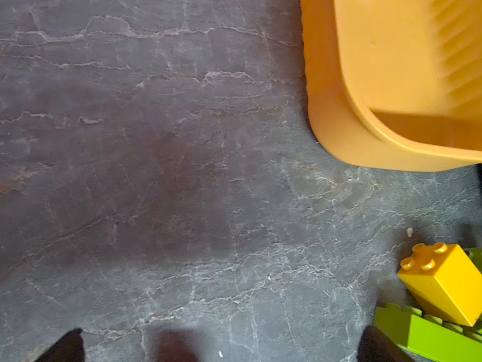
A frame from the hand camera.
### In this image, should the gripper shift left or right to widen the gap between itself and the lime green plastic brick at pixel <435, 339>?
Left.

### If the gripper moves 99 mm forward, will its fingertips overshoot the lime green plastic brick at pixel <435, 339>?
Yes.

